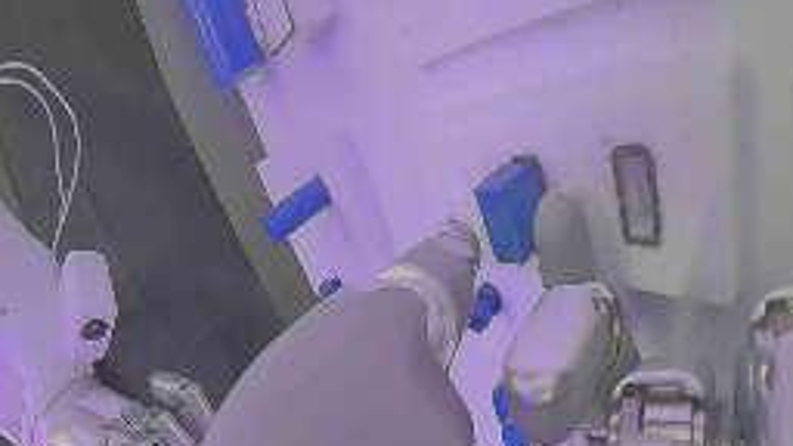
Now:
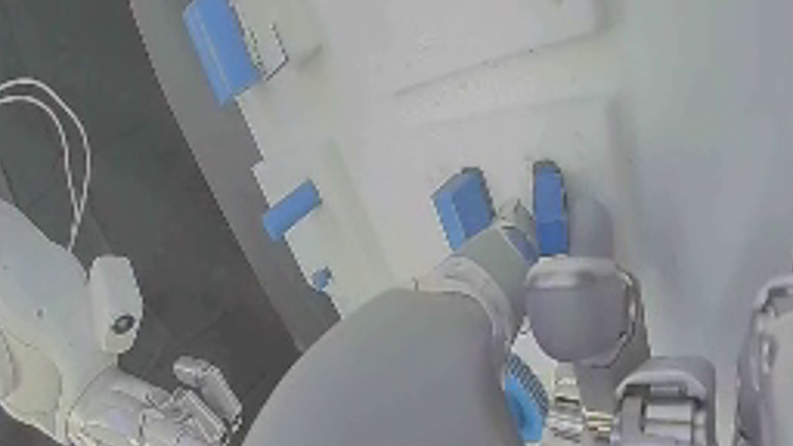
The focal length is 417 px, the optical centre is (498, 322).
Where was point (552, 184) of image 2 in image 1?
[641, 174]
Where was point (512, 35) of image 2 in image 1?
out of view
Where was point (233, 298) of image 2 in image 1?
[238, 305]
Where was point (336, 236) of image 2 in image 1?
[347, 241]
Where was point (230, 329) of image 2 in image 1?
[235, 337]
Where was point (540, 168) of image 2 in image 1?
[624, 155]
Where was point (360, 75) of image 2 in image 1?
[383, 45]
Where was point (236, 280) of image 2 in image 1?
[242, 286]
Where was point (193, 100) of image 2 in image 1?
[196, 95]
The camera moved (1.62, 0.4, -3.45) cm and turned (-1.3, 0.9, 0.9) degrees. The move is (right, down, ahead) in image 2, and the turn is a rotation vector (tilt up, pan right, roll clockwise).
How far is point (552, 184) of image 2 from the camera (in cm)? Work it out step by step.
Same point in image 1: (641, 174)
Lens distortion: too large to triangulate
Depth by eye: about 12.3 cm
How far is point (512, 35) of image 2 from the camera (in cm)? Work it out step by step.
Same point in image 1: out of view, so can't triangulate
Depth by eye: about 11.3 cm
